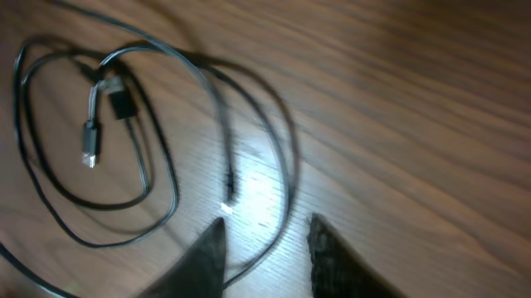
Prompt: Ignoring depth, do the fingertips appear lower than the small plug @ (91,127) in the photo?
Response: Yes.

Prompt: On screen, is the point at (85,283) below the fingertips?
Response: Yes.

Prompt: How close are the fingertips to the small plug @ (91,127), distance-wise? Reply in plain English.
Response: Straight-line range from the fingertips to the small plug @ (91,127): 20.7 cm.

